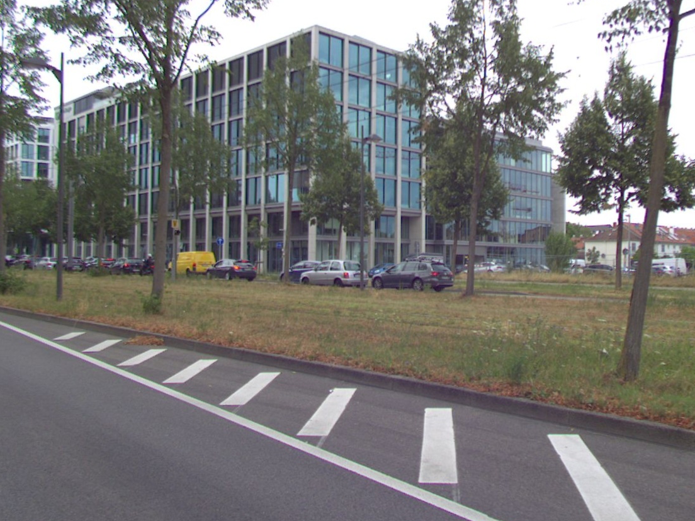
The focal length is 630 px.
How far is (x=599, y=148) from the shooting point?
27.8m

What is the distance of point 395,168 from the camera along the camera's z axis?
2784 inches

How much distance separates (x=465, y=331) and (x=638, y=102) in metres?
21.7

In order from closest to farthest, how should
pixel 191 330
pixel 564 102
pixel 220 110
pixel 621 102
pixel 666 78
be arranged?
pixel 666 78 → pixel 191 330 → pixel 564 102 → pixel 621 102 → pixel 220 110

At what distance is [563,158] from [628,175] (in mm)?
3418

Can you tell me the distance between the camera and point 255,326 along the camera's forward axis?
443 inches

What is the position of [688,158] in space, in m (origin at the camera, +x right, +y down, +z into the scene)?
(14.92, -4.34, 26.27)

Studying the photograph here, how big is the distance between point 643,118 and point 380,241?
44.6 m

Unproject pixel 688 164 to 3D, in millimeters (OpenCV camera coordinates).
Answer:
(14876, -4057, 26233)

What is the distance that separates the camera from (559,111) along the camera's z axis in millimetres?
20607

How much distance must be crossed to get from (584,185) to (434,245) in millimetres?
46769

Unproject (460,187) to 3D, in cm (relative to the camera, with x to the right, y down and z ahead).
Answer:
(636, -400, 3465)

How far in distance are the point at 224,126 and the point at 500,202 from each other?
47064 millimetres

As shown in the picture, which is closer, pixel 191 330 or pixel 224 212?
pixel 191 330

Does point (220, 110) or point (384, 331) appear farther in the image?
point (220, 110)

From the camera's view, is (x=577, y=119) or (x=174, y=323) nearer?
(x=174, y=323)

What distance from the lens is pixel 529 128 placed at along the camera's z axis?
2186 centimetres

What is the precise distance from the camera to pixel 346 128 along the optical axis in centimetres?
2669

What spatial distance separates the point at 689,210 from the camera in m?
26.7

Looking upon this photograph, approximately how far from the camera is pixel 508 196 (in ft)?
118

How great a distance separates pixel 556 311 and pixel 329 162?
14.2 m

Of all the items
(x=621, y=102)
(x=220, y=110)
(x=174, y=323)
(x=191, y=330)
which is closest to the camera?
(x=191, y=330)

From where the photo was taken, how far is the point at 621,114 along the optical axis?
1106 inches
